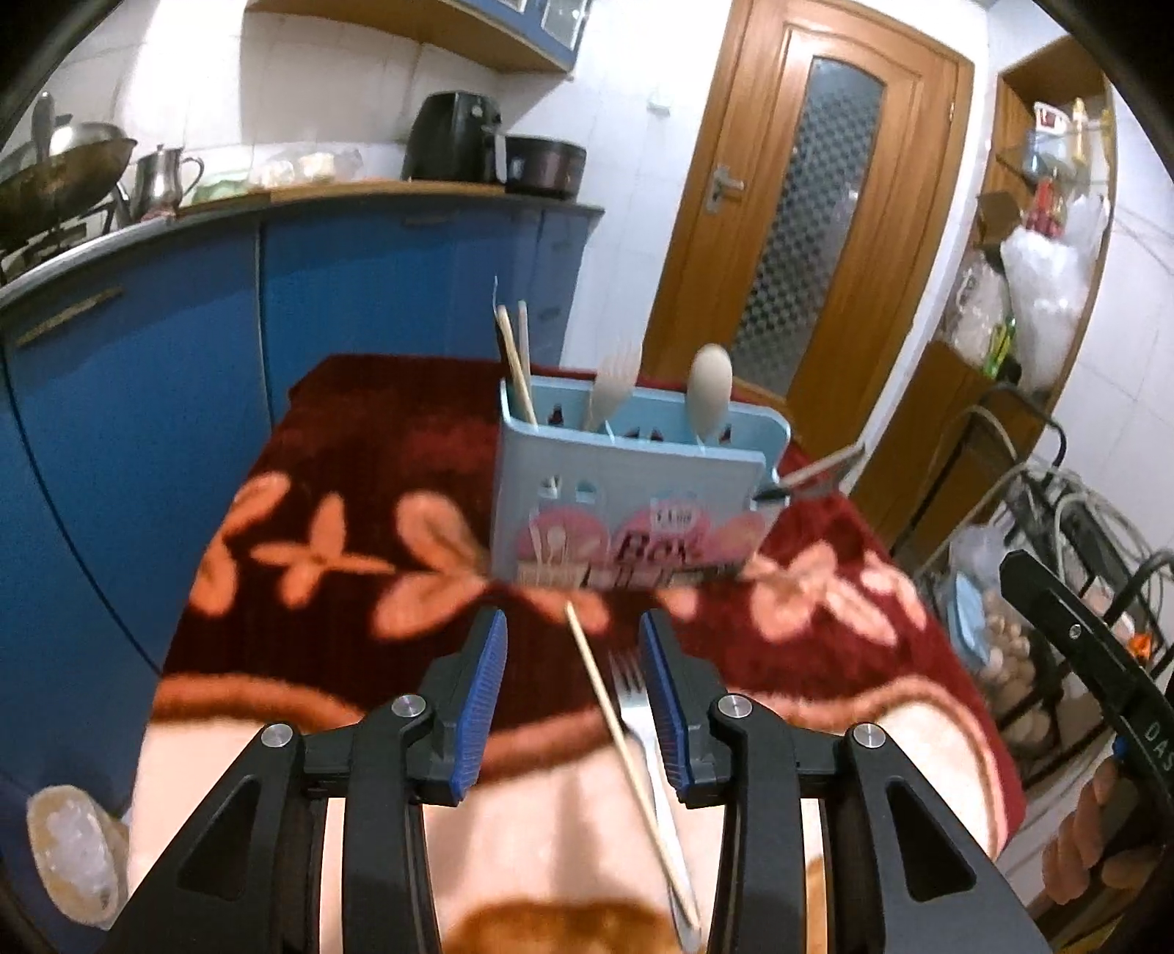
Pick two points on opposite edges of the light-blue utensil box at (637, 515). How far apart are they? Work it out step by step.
Actual size ≈ 12.8 cm
Opposite edges: (632, 588), (646, 388)
Size in the image = sqrt((646 - 632)^2 + (588 - 388)^2) = 200 px
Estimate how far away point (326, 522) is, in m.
0.281
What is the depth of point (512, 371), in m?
0.239
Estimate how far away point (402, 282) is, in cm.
73.4
